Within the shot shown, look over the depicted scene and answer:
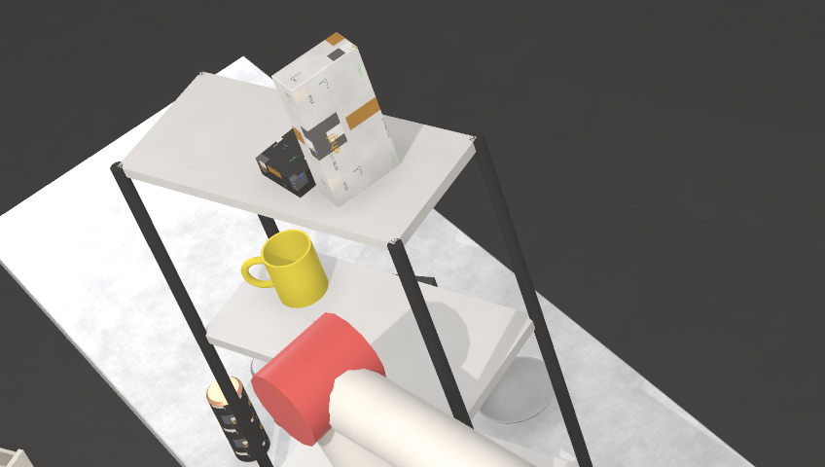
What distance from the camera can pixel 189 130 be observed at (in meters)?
2.52

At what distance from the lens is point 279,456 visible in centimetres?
296.9

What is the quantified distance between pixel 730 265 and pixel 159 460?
1.24 metres

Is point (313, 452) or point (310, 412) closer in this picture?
point (310, 412)

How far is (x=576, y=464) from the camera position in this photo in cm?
279.8

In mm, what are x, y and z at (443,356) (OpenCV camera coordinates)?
(35, 141, 2409)

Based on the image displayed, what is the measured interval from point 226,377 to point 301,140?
0.55 metres

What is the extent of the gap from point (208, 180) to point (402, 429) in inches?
15.20

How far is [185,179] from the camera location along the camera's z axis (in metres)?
2.46

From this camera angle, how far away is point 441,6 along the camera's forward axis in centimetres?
514.8

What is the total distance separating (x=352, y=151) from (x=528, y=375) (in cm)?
71.8

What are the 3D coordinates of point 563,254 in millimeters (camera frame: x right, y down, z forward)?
(320, 44, 4435)

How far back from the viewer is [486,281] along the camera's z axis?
3.10 meters

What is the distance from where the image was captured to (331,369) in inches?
92.23

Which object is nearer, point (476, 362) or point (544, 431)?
point (476, 362)

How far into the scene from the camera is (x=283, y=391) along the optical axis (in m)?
2.33
